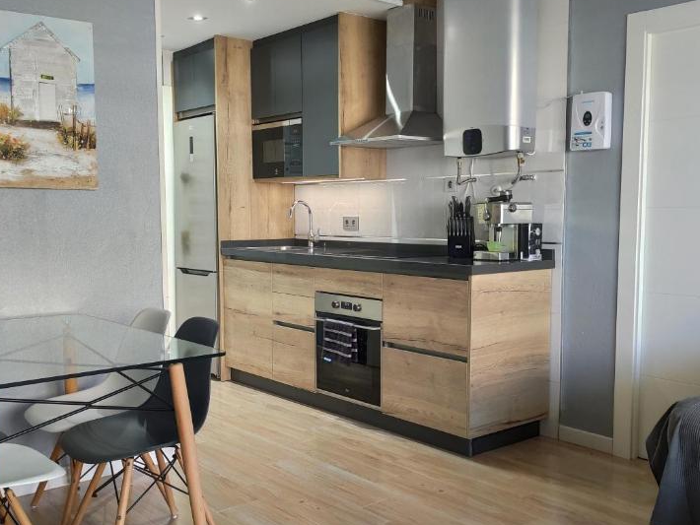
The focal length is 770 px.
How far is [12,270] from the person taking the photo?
10.3ft

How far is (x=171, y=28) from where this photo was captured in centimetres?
495

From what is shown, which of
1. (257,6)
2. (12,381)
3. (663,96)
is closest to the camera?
(12,381)

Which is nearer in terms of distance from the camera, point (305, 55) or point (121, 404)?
point (121, 404)

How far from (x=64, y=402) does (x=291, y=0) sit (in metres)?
2.73

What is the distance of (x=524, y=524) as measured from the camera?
288 centimetres

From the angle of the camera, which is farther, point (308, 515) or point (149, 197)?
point (149, 197)

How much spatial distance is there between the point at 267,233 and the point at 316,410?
1.48 meters

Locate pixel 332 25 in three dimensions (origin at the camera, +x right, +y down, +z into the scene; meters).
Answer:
(-0.11, -1.43, 4.68)

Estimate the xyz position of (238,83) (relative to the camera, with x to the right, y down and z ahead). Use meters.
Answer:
(-0.77, -1.23, 5.29)

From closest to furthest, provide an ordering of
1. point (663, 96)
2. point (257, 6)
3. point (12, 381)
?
point (12, 381), point (663, 96), point (257, 6)

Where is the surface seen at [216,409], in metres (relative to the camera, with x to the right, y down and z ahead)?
(-0.80, 0.88, 4.55)

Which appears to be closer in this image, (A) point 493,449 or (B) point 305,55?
(A) point 493,449

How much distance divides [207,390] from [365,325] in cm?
166

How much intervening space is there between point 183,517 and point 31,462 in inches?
32.1

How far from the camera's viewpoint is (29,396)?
10.6ft

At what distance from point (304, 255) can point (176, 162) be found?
1670 mm

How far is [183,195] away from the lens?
554cm

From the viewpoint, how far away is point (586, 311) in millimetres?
3816

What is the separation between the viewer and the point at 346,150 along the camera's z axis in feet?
15.7

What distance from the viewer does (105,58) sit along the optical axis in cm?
336

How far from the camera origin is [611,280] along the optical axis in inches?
146

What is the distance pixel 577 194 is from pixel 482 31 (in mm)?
942
